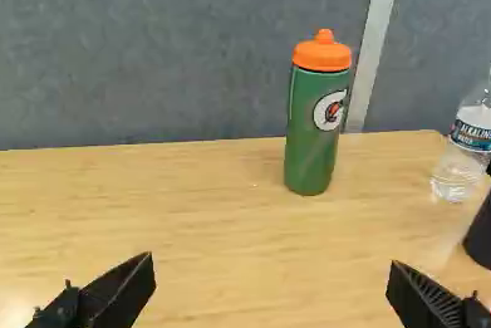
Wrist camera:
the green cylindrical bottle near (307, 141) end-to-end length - 9 inches
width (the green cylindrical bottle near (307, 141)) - 3 inches
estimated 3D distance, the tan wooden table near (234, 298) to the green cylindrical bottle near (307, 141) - 9 inches
